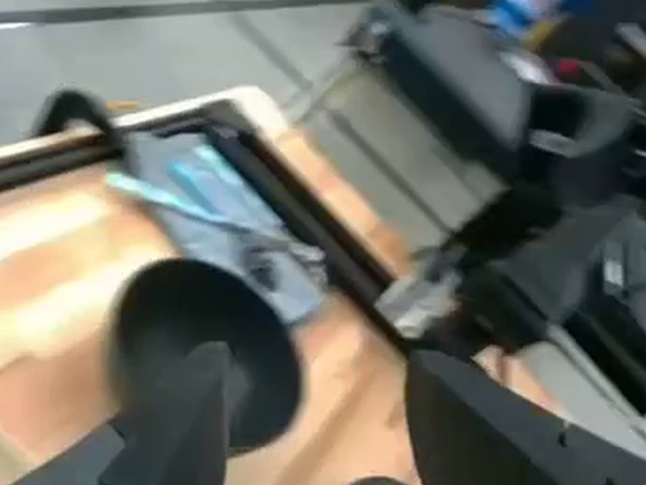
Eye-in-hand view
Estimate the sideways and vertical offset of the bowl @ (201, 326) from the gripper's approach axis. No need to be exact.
left by 2 in, down by 6 in

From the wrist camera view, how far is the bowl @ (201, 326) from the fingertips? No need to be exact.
16 in

